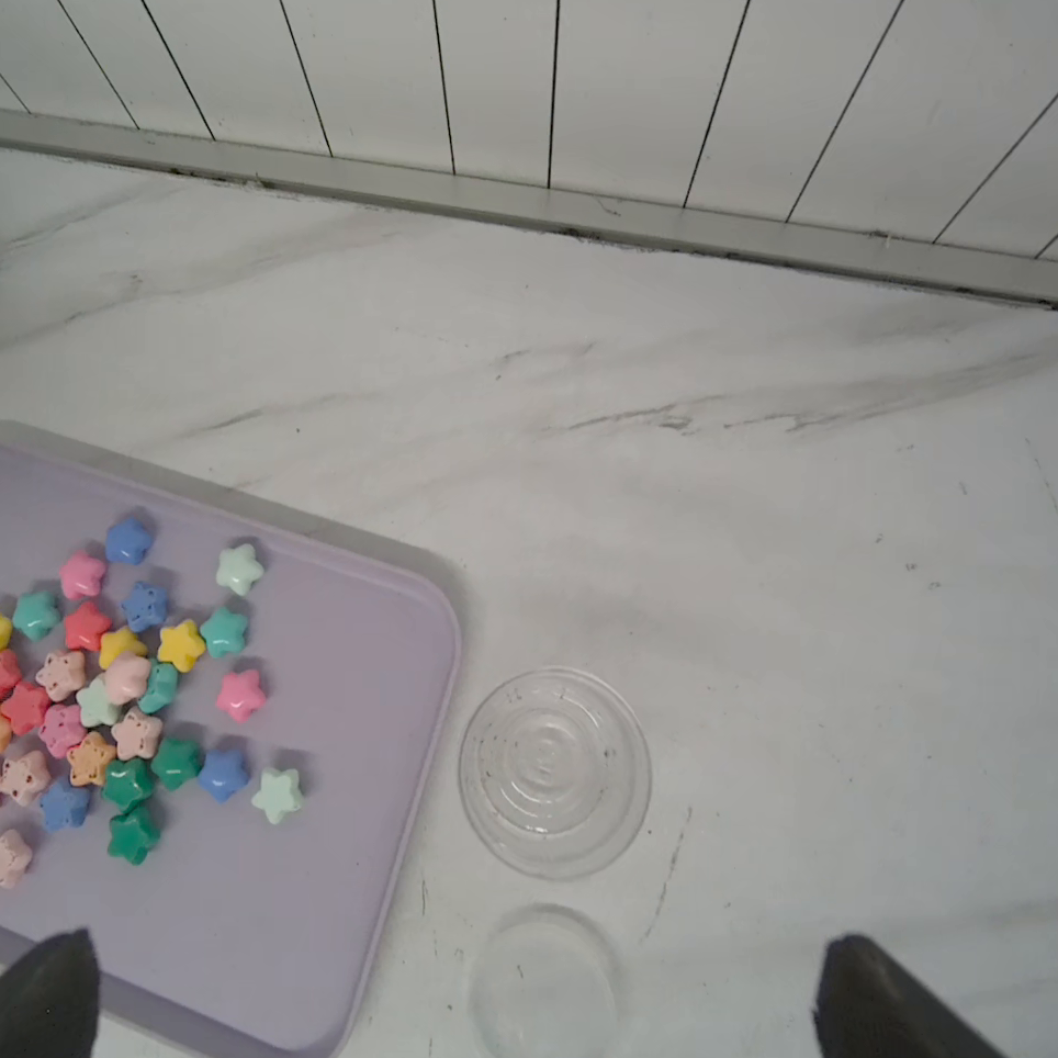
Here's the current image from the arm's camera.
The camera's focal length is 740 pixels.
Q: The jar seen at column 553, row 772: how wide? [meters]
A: 0.091 meters
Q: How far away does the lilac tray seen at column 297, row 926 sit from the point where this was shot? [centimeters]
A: 34.4 centimeters
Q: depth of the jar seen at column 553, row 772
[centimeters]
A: 35.2 centimeters
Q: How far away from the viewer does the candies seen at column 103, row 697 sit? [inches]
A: 14.2 inches
